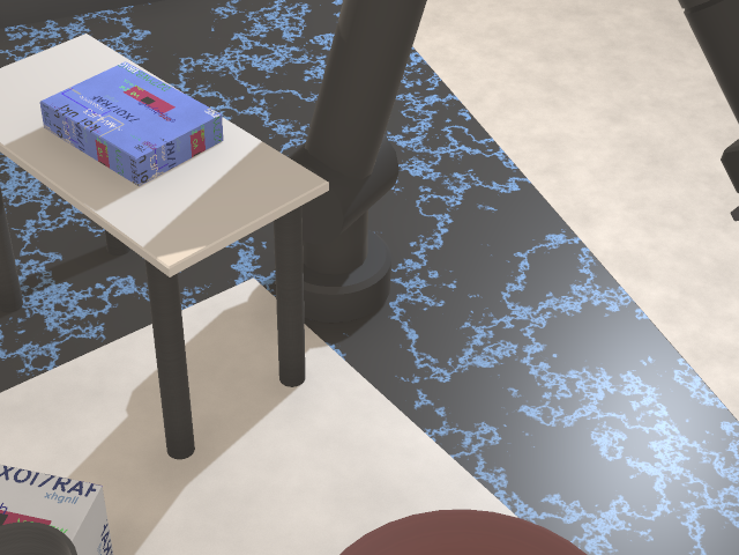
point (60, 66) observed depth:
0.94 m
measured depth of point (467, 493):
0.87 m
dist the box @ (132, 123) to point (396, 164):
0.21 m
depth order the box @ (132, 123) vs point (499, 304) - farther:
Point (499, 304)
